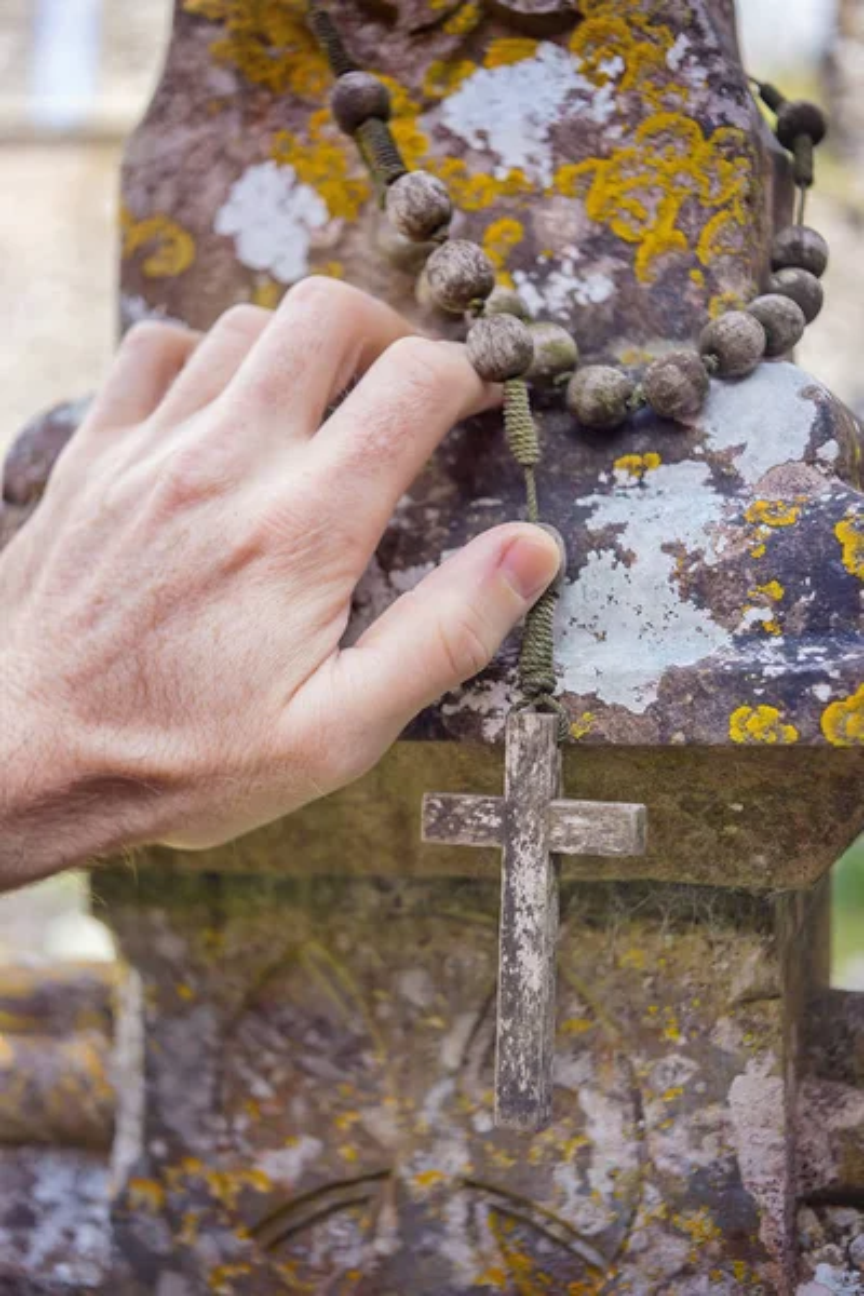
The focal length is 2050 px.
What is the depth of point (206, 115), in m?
0.684
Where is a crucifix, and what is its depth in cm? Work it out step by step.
Position in the image: (532, 897)
Opposite edges: (523, 1126), (536, 716)
Span in the image = sqrt((536 - 523)^2 + (1126 - 716)^2) = 410 px
Actual span ≈ 11.3 cm
Depth = focal length * actual span / span in the image = 2050 * 11.3 / 410 = 56.5 cm
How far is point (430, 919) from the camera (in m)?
0.649
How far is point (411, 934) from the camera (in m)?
0.651
